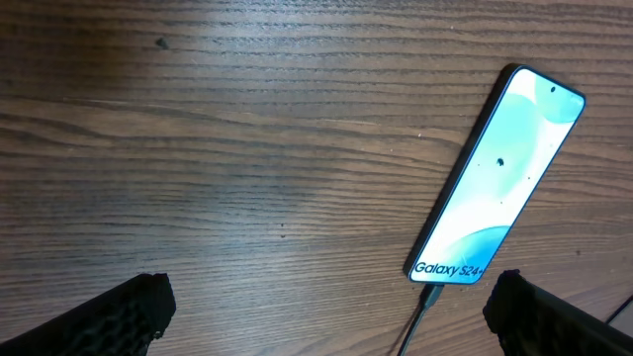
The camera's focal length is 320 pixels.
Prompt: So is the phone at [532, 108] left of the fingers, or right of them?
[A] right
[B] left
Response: A

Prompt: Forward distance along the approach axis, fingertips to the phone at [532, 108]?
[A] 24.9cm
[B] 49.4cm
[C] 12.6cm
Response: C

